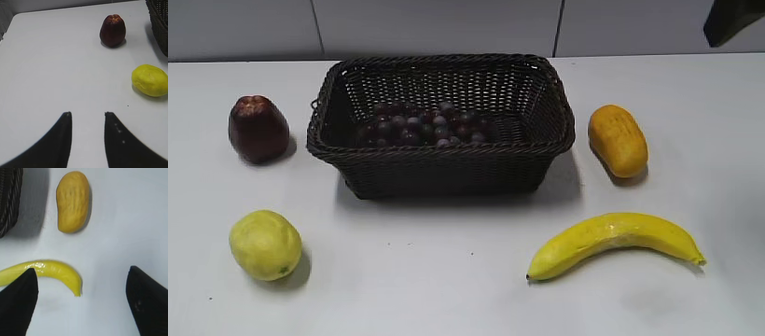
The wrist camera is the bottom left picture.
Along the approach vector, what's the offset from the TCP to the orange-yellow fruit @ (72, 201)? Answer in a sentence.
To be level with the orange-yellow fruit @ (72, 201), the gripper must still advance 195 mm.
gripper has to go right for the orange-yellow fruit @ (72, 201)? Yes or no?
No.
